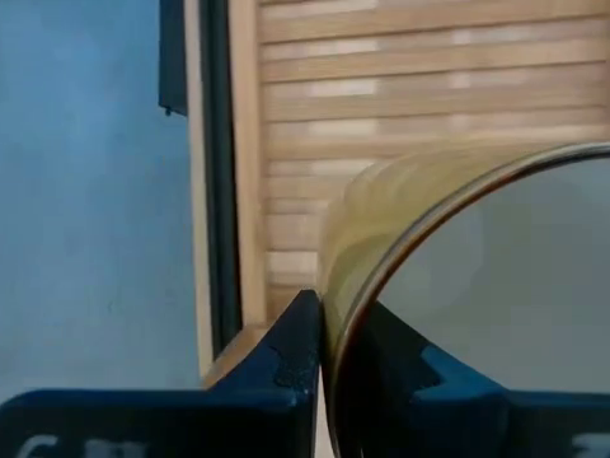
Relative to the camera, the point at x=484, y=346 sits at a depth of 0.146 meters.
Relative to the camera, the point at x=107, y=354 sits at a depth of 1.318 meters.
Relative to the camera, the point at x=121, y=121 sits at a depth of 1.262 meters.
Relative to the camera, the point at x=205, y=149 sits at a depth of 0.297 meters.
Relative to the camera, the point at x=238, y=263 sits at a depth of 0.302 meters.
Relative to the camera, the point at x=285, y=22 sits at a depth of 0.285 meters.
